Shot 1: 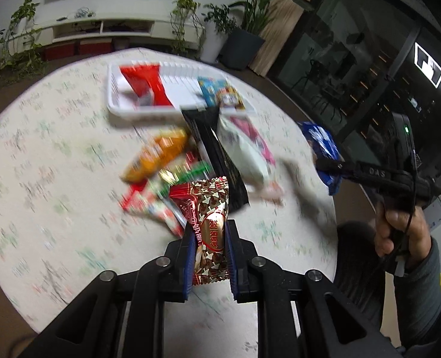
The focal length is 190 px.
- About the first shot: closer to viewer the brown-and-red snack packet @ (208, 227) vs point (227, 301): The brown-and-red snack packet @ (208, 227).
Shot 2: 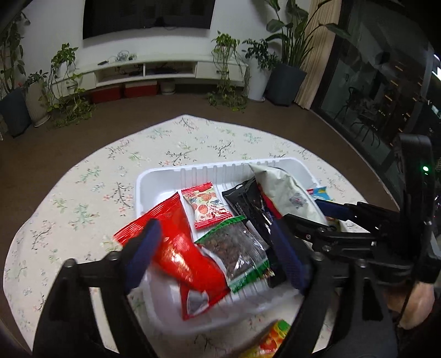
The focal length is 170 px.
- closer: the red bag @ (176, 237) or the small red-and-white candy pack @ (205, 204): The red bag.
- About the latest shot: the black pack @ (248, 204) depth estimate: 21.6 centimeters.
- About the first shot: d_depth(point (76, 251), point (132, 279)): 6.1 centimeters.
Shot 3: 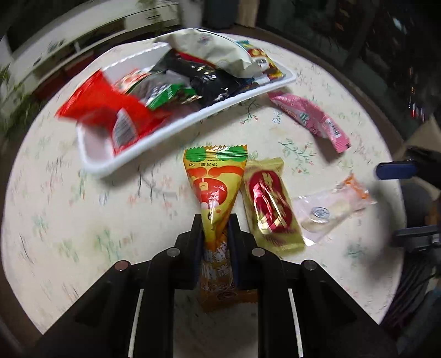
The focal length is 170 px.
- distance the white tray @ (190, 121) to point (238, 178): 7.2 centimeters.
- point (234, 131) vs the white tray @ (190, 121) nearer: The white tray @ (190, 121).
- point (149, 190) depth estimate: 14.8 centimeters.
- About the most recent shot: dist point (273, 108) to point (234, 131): 7.4 centimeters.
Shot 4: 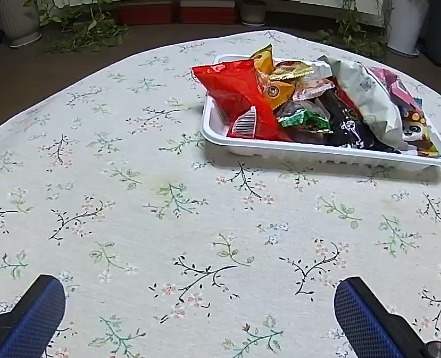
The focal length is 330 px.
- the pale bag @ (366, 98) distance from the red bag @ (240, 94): 14.8 centimeters.
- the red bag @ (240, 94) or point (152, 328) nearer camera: Point (152, 328).
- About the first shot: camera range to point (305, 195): 32.3 centimeters.
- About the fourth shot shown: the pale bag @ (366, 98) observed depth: 34.6 centimeters.
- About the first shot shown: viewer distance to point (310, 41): 212.5 centimeters.
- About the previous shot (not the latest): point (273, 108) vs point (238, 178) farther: Point (273, 108).
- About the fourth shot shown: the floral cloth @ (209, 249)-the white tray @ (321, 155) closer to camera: The floral cloth.
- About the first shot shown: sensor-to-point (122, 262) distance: 14.6 centimeters.
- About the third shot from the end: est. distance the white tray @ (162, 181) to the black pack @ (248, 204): 12.4 centimeters.
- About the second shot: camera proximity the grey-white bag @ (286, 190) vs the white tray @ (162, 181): The grey-white bag.
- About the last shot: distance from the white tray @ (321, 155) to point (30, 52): 248.3 centimeters.
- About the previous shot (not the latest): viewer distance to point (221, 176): 11.0 centimeters.
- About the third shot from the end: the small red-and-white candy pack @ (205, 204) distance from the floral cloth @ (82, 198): 19.4 centimeters.
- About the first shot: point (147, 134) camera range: 25.7 centimeters.
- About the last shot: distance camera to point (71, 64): 183.0 centimeters.
